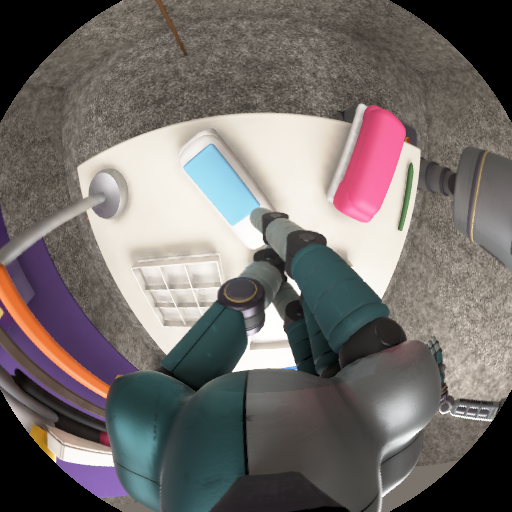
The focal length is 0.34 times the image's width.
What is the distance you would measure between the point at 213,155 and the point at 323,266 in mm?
213

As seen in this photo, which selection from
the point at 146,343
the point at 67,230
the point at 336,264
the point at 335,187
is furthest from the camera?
the point at 146,343

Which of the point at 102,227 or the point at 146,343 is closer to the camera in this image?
the point at 102,227

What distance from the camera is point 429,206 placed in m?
0.99

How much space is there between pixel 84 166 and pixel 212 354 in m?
0.52

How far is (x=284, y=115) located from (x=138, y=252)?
1.503 feet

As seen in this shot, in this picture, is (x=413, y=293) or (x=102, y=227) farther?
(x=413, y=293)

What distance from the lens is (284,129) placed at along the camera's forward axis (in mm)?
269

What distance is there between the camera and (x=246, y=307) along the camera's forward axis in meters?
0.11

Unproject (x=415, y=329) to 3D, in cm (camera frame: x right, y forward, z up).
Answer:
(171.3, 118.5, -78.9)

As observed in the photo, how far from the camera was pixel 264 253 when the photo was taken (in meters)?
0.17

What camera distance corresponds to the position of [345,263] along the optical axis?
8.7 centimetres

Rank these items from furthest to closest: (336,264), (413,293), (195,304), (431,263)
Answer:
(413,293), (431,263), (195,304), (336,264)

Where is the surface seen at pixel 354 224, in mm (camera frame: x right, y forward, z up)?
(247, 384, 79)

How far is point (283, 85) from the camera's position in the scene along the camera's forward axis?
2.179ft

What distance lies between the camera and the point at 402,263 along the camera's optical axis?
1441mm

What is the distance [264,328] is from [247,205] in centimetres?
43.8

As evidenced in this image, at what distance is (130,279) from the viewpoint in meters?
0.42

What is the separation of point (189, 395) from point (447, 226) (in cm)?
186.1

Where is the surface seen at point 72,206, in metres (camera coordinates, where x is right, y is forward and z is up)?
(-0.327, 0.176, 0.088)

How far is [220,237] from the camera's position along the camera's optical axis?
0.38m

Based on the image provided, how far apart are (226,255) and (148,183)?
0.800 ft

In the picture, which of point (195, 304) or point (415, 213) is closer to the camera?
point (195, 304)
